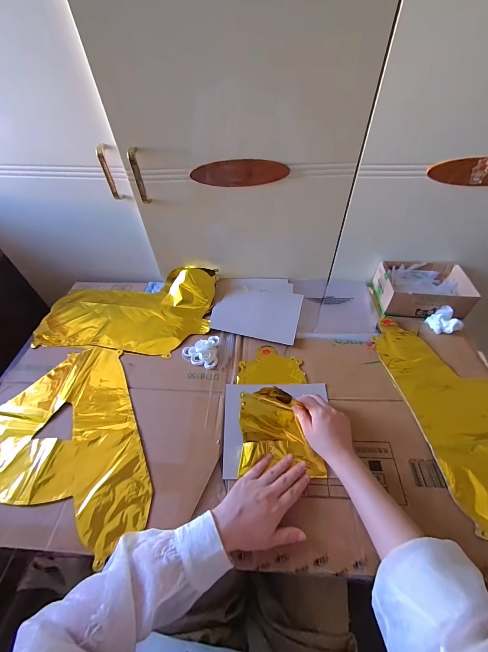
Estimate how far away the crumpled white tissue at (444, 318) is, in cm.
59.5
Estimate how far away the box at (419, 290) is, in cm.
64.0
